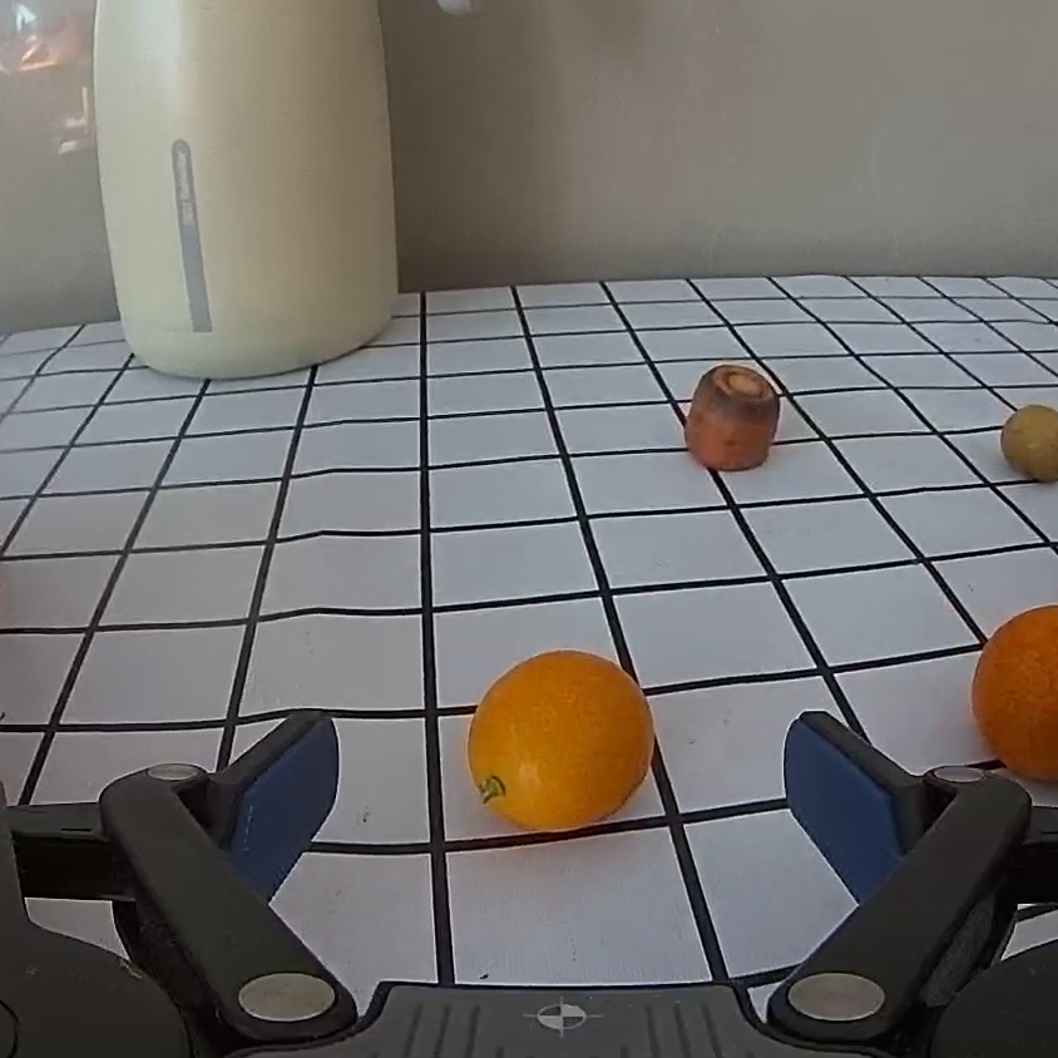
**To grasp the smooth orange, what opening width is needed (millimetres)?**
36 mm.

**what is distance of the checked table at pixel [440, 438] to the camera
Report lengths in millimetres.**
329 mm.

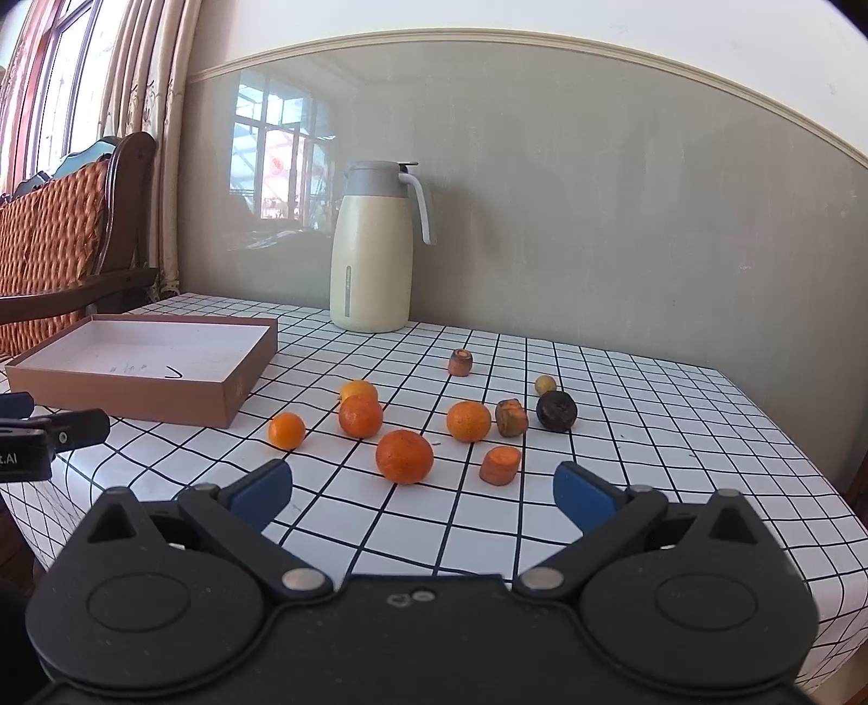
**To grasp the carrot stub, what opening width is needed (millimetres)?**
29 mm.

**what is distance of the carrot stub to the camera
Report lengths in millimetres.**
293 mm.

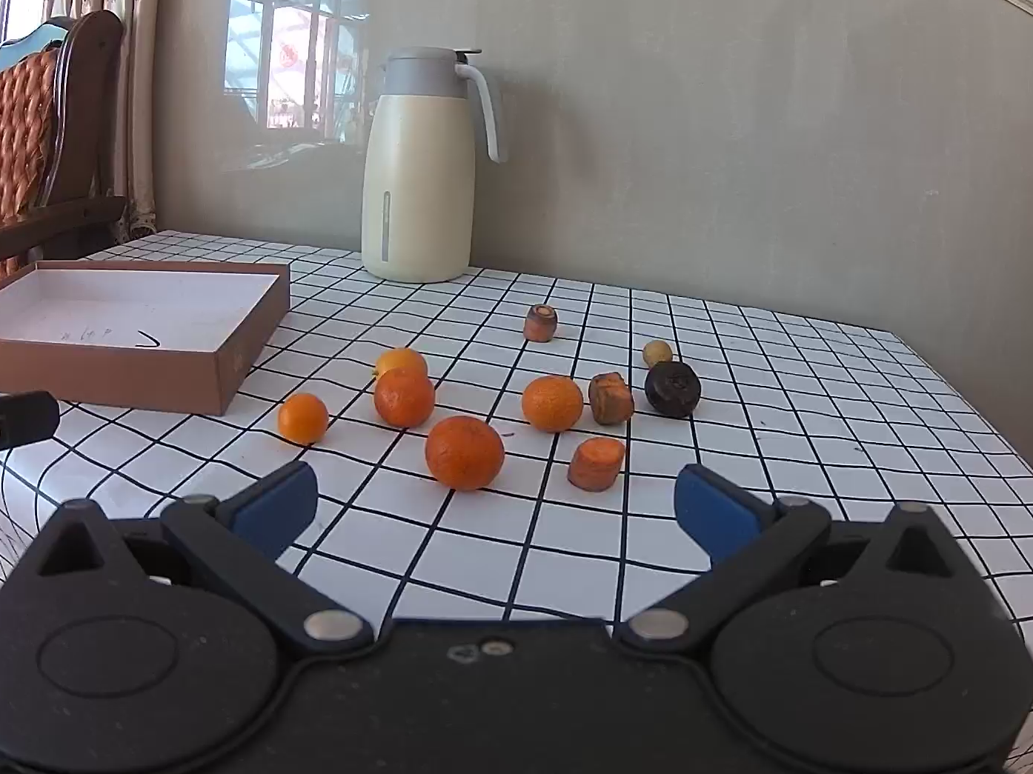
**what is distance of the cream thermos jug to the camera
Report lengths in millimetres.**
582 mm.

